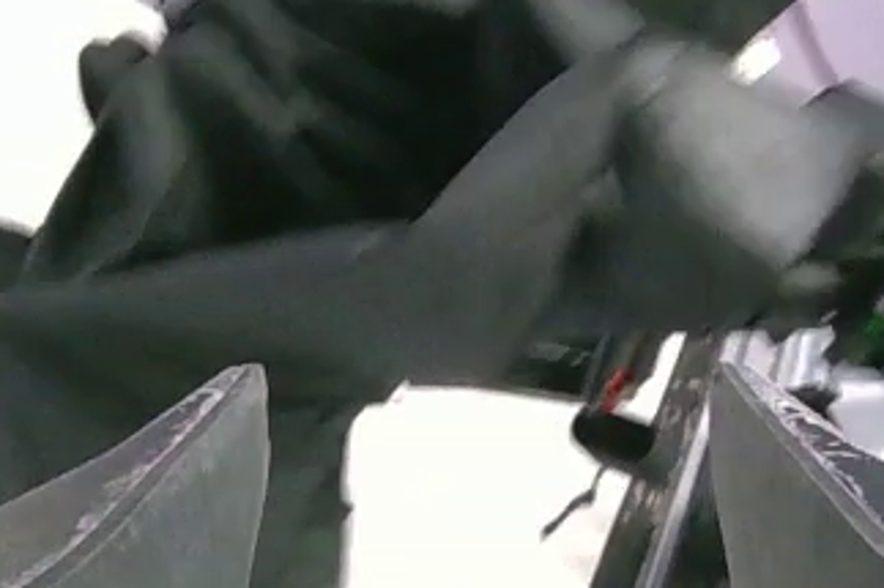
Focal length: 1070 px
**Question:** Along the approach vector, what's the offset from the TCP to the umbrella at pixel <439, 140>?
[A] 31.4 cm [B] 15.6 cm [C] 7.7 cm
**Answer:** B

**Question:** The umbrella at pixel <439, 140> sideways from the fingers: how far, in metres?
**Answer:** Left by 0.017 m

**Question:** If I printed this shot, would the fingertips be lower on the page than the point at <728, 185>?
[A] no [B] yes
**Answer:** B

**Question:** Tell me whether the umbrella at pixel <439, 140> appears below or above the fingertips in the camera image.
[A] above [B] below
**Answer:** A

